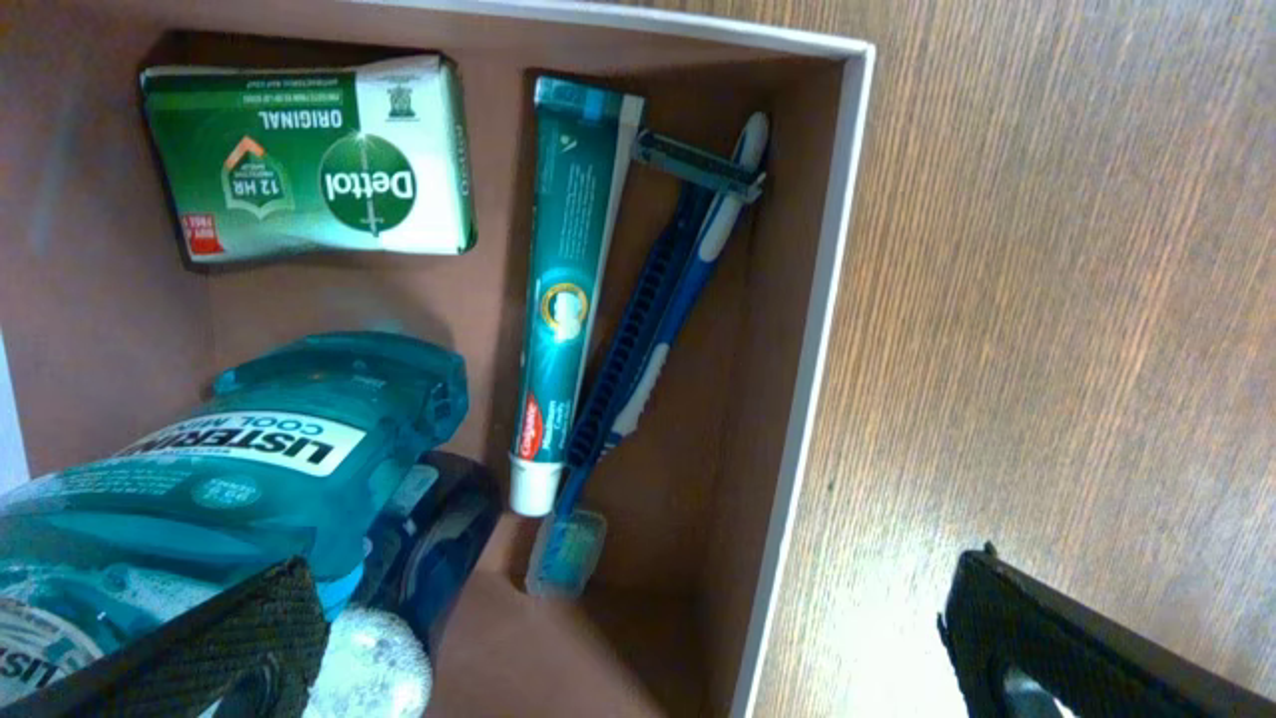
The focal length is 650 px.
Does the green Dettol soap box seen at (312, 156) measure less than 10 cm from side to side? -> yes
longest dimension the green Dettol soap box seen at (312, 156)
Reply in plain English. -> It comes to about 8.9 cm.
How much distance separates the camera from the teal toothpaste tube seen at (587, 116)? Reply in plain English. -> I'd say 20.1 cm.
